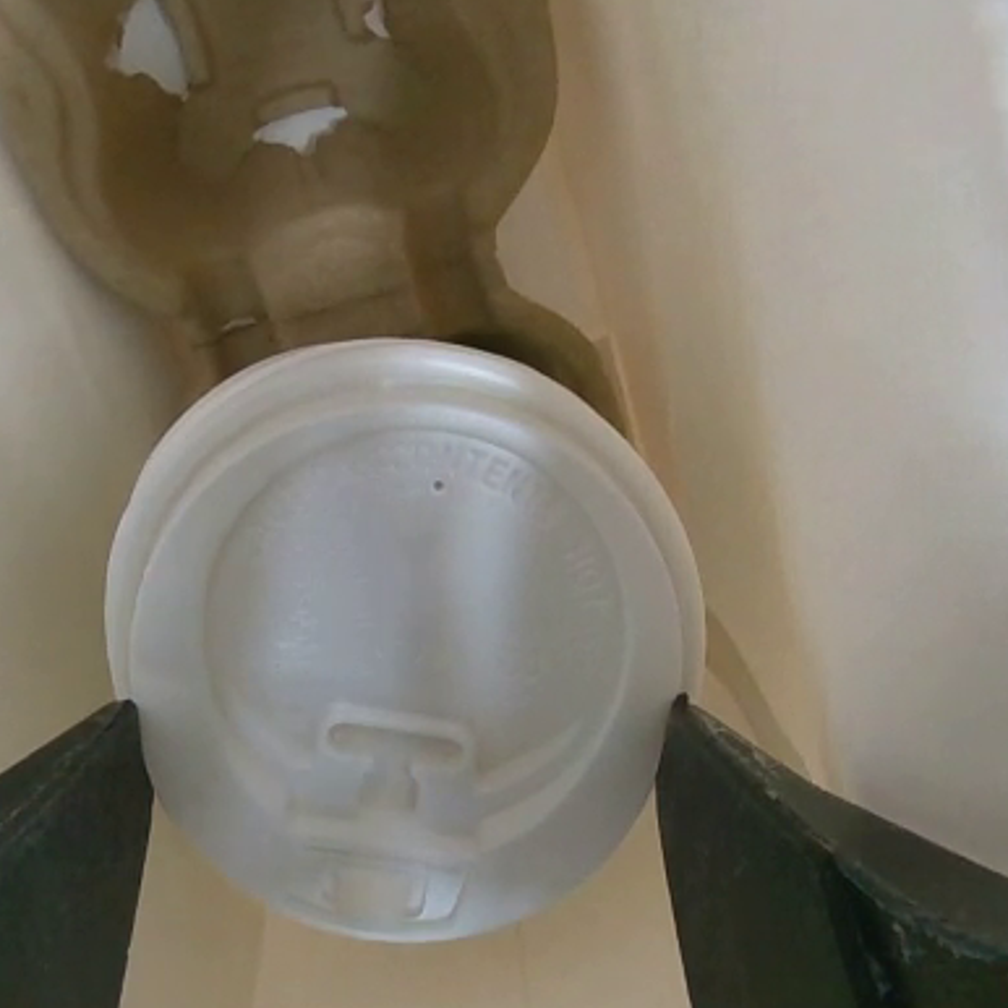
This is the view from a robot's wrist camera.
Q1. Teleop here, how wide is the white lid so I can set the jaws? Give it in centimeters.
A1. 7.9 cm.

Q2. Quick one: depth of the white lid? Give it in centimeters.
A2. 14.0 cm.

